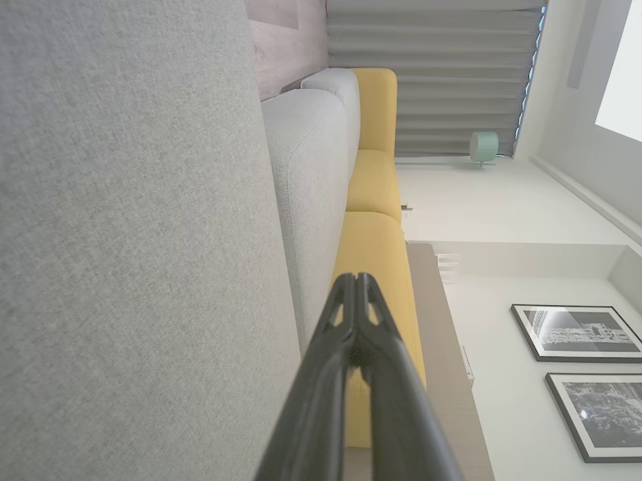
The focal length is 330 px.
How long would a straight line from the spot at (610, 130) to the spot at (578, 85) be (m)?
0.7 m
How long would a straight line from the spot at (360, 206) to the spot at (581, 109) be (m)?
2.5 m
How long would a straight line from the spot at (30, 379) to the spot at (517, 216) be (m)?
2.8 m
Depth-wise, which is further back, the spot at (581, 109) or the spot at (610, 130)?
The spot at (581, 109)
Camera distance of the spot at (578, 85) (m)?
2.8 m
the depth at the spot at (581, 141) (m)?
2.8 m
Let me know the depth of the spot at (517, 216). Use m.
2.4 m
